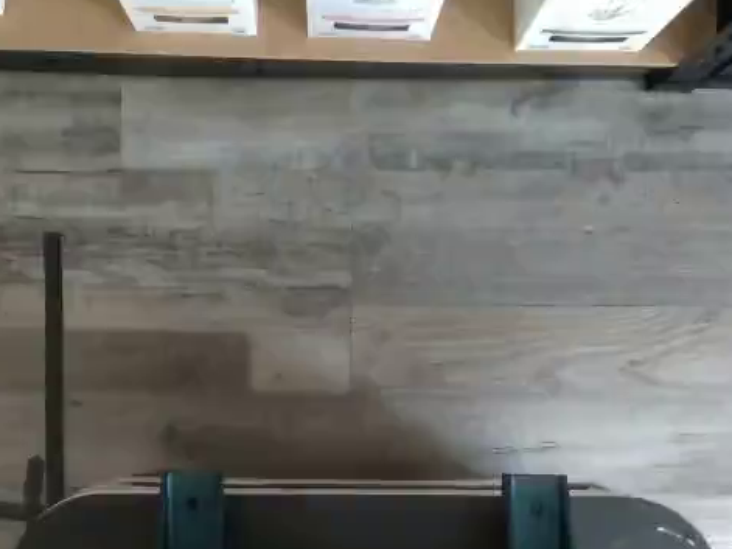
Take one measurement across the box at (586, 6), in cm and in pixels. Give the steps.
True size ≈ 15.3 cm
Opposite edges: (515, 6), (684, 6)
Apparent size = 684 - 515 = 169 px
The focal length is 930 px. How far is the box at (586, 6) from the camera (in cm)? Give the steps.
Depth = focal length * true size / apparent size = 930 * 15.3 / 169 = 84.2 cm
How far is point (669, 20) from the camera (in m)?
0.827
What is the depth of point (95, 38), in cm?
93.2
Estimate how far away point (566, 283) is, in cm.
98.6
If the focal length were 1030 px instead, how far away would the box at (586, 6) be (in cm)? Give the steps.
Depth = focal length * true size / apparent size = 1030 * 15.3 / 169 = 93.2 cm
